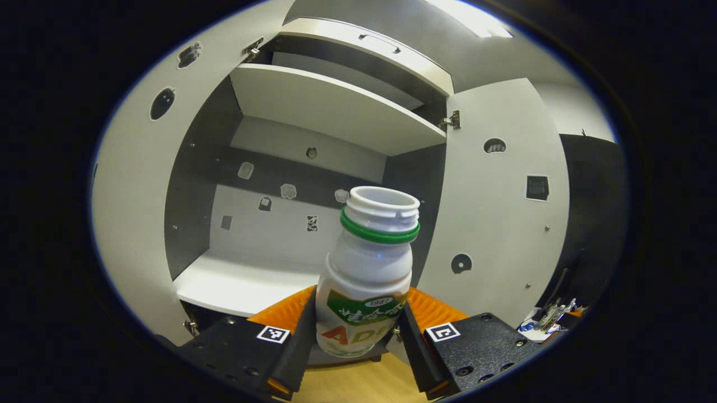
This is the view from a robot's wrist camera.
**Determine whether the point at (303, 310) is positioned at a distance of less than 2.1 in from the camera.
(A) No
(B) Yes**
(A) No

**The point at (483, 301) nearer to the lens than the point at (240, 151)?
(A) Yes
(B) No**
(A) Yes

**In terms of distance from the camera, does the point at (238, 221) exceed the point at (479, 96)?
(A) No
(B) Yes**
(B) Yes

**From the camera, how far is the point at (223, 235)?
(A) 16.1 in
(B) 10.2 in**
(A) 16.1 in

**Camera distance of the point at (408, 129)?
(A) 14.3 in
(B) 9.4 in
(C) 21.8 in
(D) 33.1 in**
(A) 14.3 in

**What distance is there between the point at (223, 235) and the point at (303, 310)?
(A) 18.7 in
(B) 6.5 in
(C) 9.2 in
(D) 13.1 in**
(A) 18.7 in

**Between the point at (238, 221) and the point at (408, 129), how far is it?
(A) 44.6 in
(B) 20.5 in
(C) 4.3 in
(D) 9.4 in**
(B) 20.5 in

